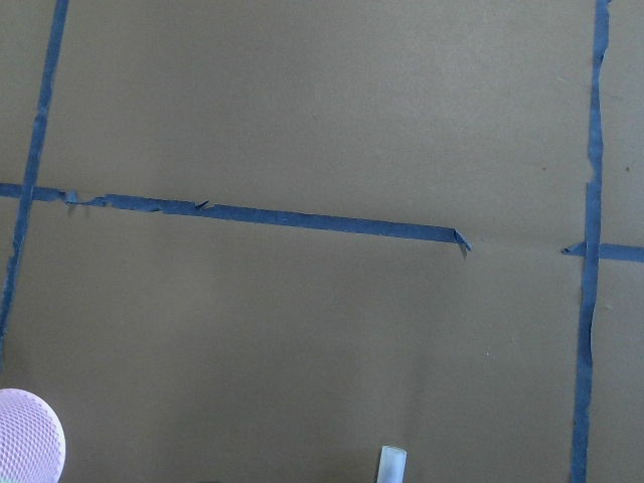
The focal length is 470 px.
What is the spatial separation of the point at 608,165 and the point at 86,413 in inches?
15.61

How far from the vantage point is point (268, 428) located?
31.1 cm

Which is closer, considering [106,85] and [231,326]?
[231,326]

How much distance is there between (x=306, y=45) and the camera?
34.1 centimetres

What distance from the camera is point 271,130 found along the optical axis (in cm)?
33.5

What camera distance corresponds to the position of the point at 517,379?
30.5 cm

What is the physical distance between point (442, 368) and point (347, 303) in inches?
2.98

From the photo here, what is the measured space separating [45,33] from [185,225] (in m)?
0.189

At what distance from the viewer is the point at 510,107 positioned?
327mm

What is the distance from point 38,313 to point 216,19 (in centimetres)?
25.0

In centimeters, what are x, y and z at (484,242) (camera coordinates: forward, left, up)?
(31.7, -11.0, -0.1)

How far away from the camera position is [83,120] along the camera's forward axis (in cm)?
34.4

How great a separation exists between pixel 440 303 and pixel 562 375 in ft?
0.299

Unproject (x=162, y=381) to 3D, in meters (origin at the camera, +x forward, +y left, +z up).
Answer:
(0.319, 0.110, -0.097)

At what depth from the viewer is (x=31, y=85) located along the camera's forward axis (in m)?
0.350

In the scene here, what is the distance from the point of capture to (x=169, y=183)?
335 mm

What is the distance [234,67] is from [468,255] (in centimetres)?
21.5

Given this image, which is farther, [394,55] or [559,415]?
[394,55]

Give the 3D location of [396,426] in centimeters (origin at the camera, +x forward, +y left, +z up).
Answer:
(30.6, -4.8, -12.3)

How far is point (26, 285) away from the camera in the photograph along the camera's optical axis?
0.332 meters
